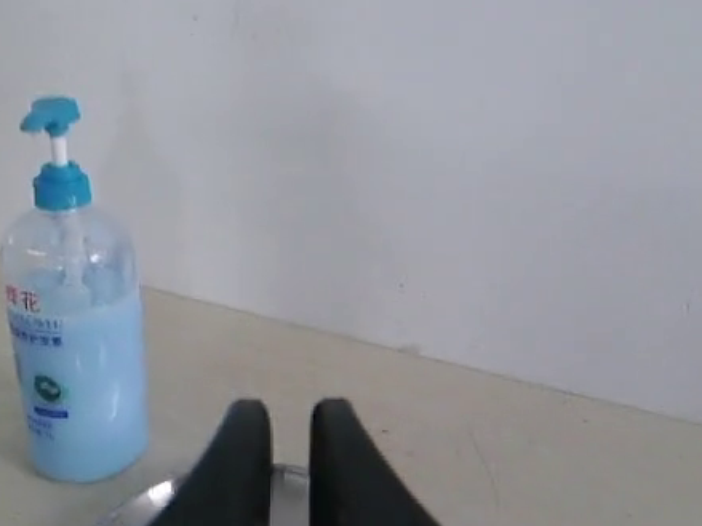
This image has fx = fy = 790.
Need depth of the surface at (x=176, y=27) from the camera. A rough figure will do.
69 cm
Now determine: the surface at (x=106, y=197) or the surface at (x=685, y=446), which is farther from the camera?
The surface at (x=106, y=197)
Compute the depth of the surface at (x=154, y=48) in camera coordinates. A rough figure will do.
70 cm
